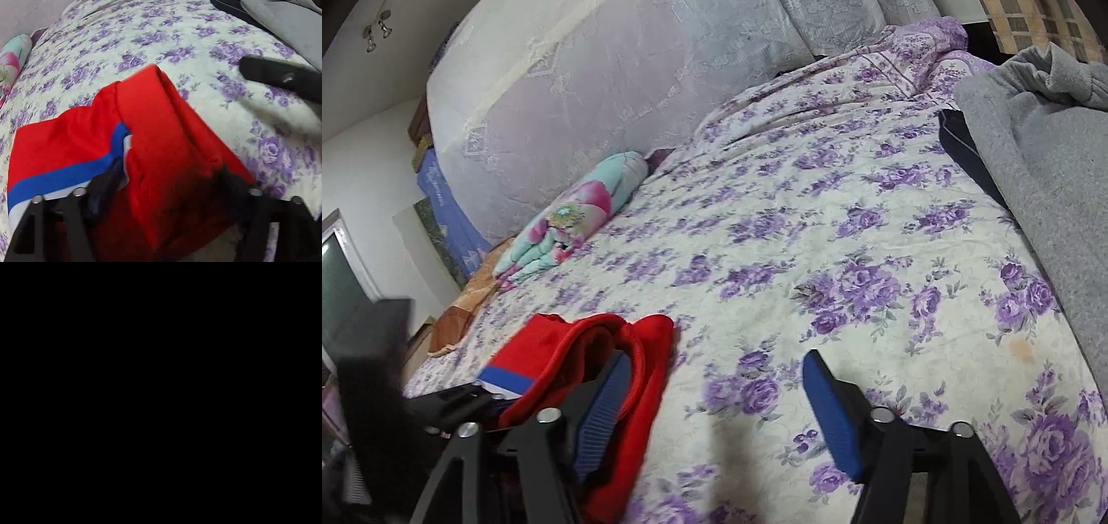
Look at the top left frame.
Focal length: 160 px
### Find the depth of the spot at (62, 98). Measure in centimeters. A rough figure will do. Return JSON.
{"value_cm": 23}

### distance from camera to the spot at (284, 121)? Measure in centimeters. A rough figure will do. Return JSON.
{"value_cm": 13}

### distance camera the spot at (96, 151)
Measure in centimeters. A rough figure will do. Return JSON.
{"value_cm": 12}

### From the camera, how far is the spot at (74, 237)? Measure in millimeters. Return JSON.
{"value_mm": 42}

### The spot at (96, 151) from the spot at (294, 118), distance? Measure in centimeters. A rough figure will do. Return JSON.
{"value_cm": 20}

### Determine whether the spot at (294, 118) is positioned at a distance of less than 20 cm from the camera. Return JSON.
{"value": true}

